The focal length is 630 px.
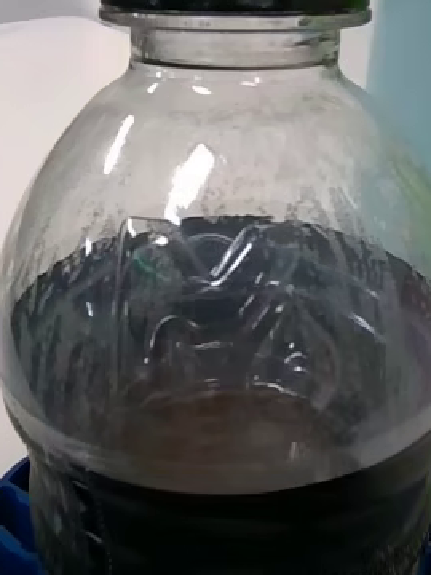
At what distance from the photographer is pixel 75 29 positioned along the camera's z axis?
78.4 centimetres

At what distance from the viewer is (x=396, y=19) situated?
286mm

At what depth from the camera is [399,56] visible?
0.290 m

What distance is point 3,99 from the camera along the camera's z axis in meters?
0.559

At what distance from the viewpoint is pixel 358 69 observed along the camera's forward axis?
1.756 feet

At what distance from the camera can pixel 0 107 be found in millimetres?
543

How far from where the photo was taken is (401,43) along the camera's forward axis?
28.7 cm
